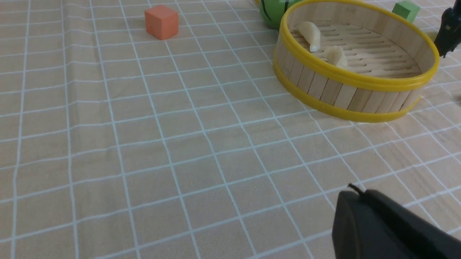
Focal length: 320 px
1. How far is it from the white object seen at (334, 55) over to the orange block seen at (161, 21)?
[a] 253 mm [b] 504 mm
[a] 253 mm
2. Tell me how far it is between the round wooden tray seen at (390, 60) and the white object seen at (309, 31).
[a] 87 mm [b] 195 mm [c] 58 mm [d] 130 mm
[d] 130 mm
